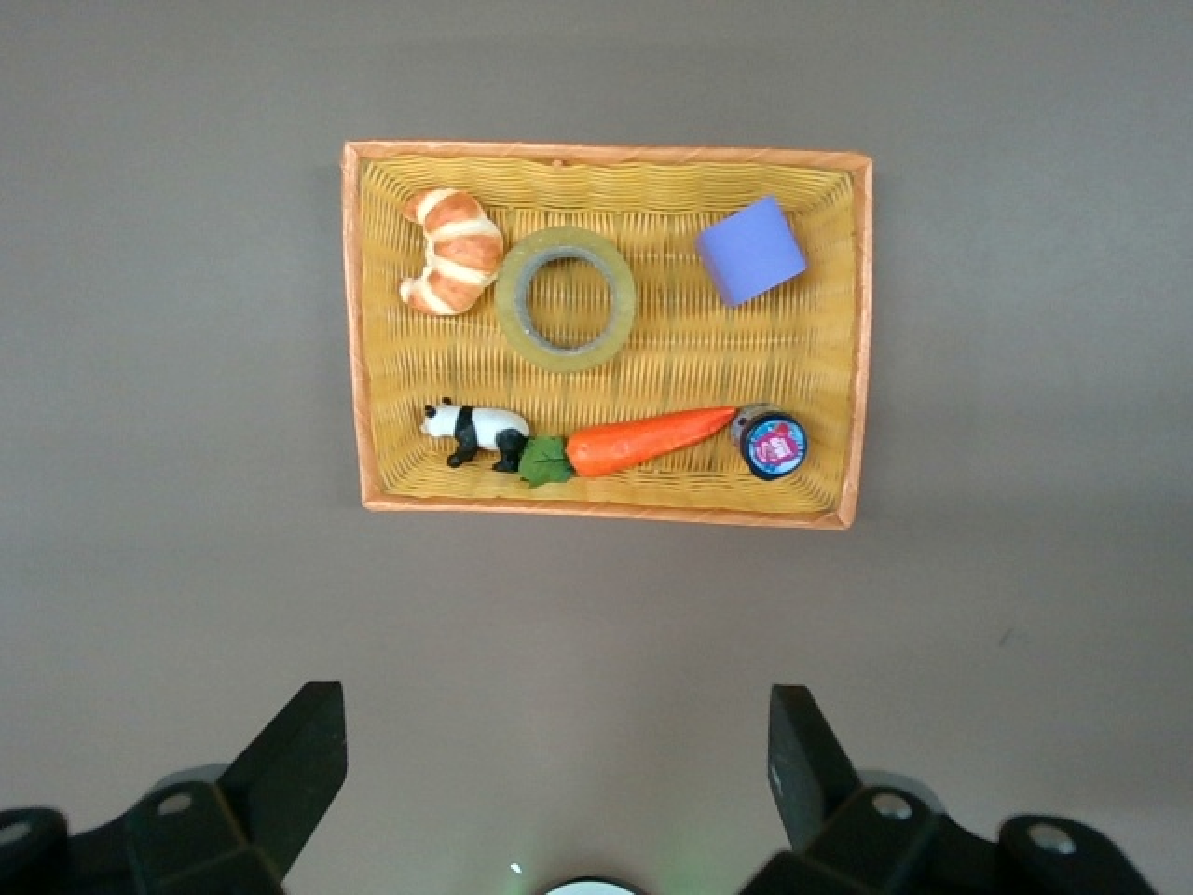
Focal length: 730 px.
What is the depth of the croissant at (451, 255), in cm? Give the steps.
Physical size ≈ 9.5 cm
Edges: (449, 313), (455, 190)
Size in the image = √((455 - 449)² + (313 - 190)²) = 123 px
Distance from the camera = focal length × physical size / size in the image = 730 × 9.5 / 123 = 56.4 cm
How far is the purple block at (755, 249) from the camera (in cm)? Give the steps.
Physical size ≈ 6.5 cm
Edges: (710, 272), (790, 232)
Size in the image = √((790 - 710)² + (272 - 232)²) = 89 px
Distance from the camera = focal length × physical size / size in the image = 730 × 6.5 / 89 = 53.3 cm
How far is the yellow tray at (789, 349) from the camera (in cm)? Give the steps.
Physical size ≈ 40.1 cm
Edges: (349, 323), (867, 341)
Size in the image = √((867 - 349)² + (341 - 323)²) = 518 px
Distance from the camera = focal length × physical size / size in the image = 730 × 40.1 / 518 = 56.5 cm
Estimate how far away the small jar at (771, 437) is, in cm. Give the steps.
Physical size ≈ 4.6 cm
Edges: (743, 453), (797, 424)
Size in the image = √((797 - 743)² + (453 - 424)²) = 61 px
Distance from the camera = focal length × physical size / size in the image = 730 × 4.6 / 61 = 55.0 cm
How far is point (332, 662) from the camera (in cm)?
67.3
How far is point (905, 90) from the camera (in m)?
0.575
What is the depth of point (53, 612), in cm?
67.5
